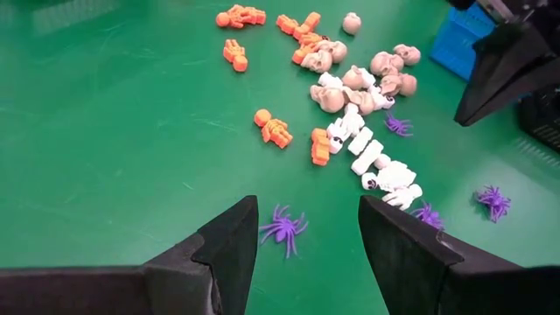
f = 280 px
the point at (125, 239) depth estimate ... 14.7 cm
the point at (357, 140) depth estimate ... 23.6 cm
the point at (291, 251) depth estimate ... 17.6 cm
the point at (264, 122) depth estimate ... 21.5 cm
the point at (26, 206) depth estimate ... 14.0 cm
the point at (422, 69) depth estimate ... 37.5 cm
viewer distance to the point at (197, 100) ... 21.5 cm
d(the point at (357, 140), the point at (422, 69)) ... 21.3 cm
